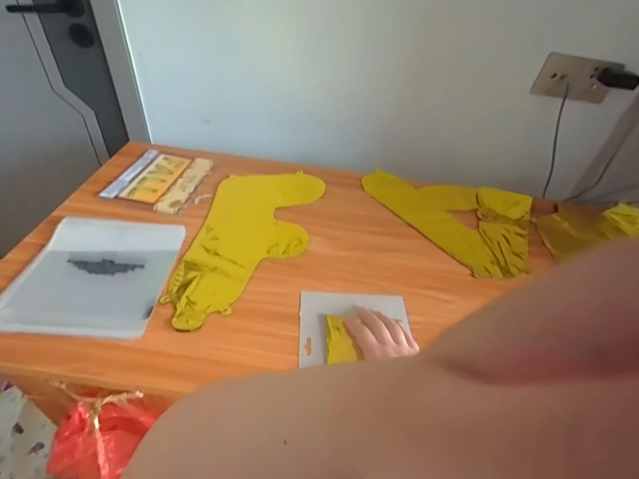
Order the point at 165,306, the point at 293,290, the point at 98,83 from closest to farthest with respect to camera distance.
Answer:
the point at 165,306
the point at 293,290
the point at 98,83

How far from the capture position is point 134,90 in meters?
0.935

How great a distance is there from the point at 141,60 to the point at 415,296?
0.880 meters

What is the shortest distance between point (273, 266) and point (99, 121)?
81.0 centimetres

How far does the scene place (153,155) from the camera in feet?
2.590

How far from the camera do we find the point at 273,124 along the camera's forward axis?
1116mm

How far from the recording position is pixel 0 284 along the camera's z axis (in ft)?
1.698

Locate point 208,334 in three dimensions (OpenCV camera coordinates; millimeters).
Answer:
(-155, 132, 488)

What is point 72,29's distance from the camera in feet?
2.816

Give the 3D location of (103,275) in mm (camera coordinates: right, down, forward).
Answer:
(-329, 54, 535)

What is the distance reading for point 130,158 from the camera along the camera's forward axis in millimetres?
779

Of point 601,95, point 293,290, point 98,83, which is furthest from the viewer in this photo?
point 98,83

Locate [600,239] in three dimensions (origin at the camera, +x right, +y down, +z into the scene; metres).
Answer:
(0.574, 0.001, 0.717)

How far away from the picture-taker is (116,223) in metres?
0.606

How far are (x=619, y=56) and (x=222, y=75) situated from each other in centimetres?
103.3

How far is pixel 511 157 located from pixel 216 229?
2.543 feet

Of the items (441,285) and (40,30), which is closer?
(441,285)

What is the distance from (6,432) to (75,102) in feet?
3.074

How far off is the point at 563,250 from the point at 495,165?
13.82 inches

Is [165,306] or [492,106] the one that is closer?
[165,306]

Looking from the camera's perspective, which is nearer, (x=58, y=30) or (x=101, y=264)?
(x=101, y=264)

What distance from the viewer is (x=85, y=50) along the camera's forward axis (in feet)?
2.873

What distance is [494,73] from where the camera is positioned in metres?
0.854
